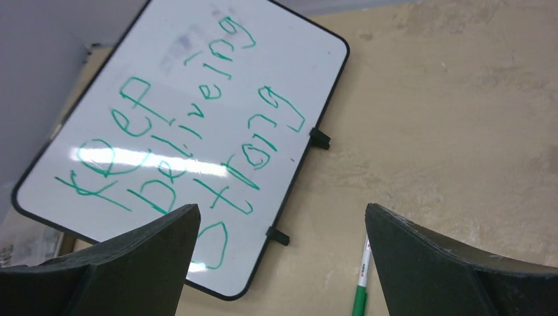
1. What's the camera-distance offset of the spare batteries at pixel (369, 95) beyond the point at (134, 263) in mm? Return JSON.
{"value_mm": null}
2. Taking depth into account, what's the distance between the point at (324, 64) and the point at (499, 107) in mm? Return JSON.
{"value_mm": 247}
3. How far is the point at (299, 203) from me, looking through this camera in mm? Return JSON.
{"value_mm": 411}
